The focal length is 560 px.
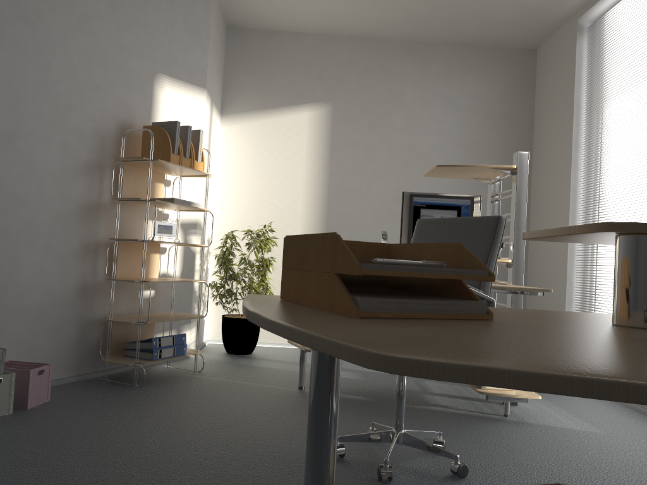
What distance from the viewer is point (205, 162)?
4.66 m

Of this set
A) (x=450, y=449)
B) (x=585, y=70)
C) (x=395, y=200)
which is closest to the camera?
(x=450, y=449)

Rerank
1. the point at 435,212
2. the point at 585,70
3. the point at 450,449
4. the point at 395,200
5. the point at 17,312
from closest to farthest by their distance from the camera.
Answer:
the point at 450,449 → the point at 17,312 → the point at 435,212 → the point at 585,70 → the point at 395,200

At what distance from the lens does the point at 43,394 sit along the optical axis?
9.47 feet

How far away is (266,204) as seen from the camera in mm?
5277

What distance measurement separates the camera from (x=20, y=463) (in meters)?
2.06

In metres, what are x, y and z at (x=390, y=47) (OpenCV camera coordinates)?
(0.64, -1.87, 5.38)

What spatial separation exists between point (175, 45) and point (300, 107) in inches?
58.4

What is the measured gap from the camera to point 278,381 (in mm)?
3735

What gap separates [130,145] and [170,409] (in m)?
1.82

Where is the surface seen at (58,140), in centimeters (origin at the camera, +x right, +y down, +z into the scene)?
(-154, -59, 325)

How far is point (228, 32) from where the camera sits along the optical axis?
17.5 feet

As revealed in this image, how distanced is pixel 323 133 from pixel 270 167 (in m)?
0.59

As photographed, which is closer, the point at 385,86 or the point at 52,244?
the point at 52,244

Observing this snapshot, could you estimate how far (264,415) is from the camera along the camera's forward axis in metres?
2.88

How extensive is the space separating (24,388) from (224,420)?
3.28 ft

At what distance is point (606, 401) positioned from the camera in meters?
3.70

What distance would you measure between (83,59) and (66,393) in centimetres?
197

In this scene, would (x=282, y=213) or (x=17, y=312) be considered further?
(x=282, y=213)

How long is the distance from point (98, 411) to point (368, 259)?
2.24 meters

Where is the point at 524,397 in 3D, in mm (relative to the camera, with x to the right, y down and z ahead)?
(1105, 855, 3088)

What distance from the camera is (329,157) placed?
5.32m
